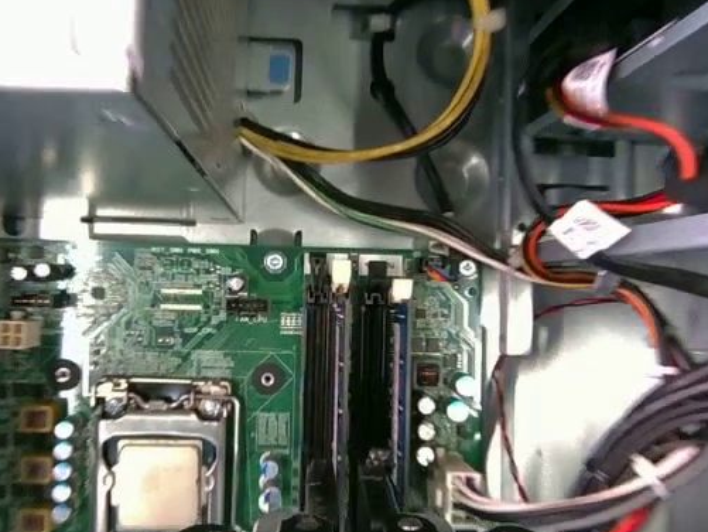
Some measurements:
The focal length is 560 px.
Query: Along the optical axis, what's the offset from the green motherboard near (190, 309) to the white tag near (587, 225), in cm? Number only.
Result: -6.0
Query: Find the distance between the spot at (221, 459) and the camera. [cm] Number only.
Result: 19.8
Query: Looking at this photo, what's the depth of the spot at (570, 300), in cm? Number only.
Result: 23.4
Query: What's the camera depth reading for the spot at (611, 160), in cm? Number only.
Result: 23.0
